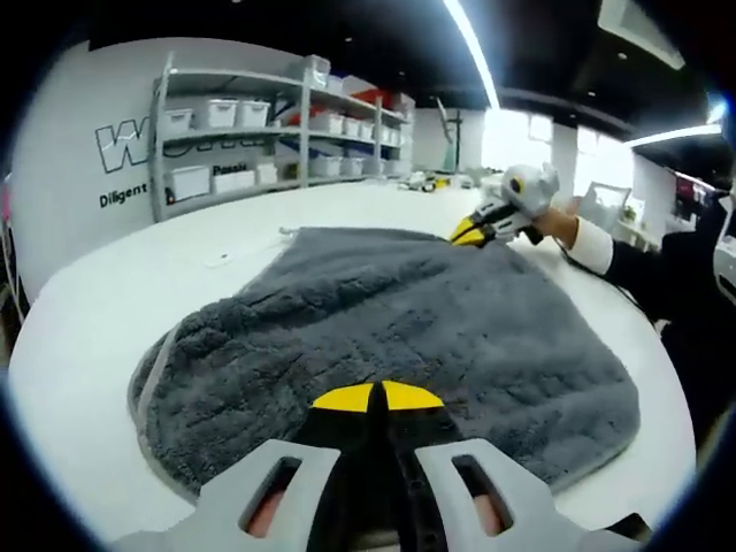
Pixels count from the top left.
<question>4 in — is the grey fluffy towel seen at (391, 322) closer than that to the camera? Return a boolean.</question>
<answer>False</answer>
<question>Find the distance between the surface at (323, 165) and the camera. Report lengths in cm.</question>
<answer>284.7 cm.</answer>
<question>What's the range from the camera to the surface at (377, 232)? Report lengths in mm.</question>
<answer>343 mm.</answer>
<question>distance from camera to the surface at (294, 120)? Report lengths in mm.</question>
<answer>2658 mm.</answer>
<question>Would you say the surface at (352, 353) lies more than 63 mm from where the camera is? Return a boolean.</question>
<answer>True</answer>
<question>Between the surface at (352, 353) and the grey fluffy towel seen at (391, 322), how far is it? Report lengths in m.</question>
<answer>0.045 m.</answer>
